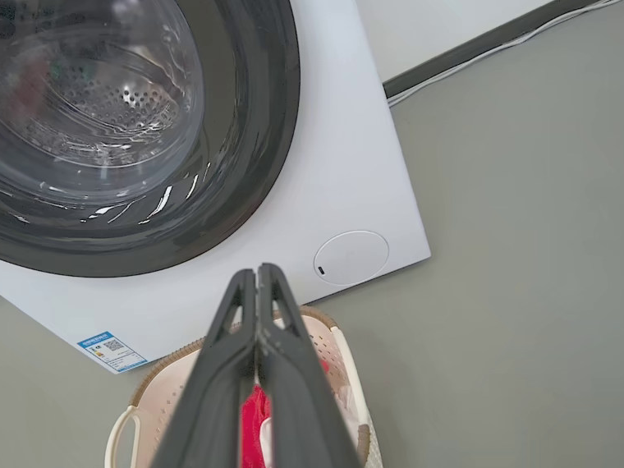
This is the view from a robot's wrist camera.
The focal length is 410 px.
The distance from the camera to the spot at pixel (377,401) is 53.8 cm.
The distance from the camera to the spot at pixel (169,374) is 53.3 cm.
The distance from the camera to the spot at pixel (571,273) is 54.7 cm.
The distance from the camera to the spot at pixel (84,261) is 49.6 cm.
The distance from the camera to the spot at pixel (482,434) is 47.3 cm.
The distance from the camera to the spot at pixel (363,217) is 56.3 cm.
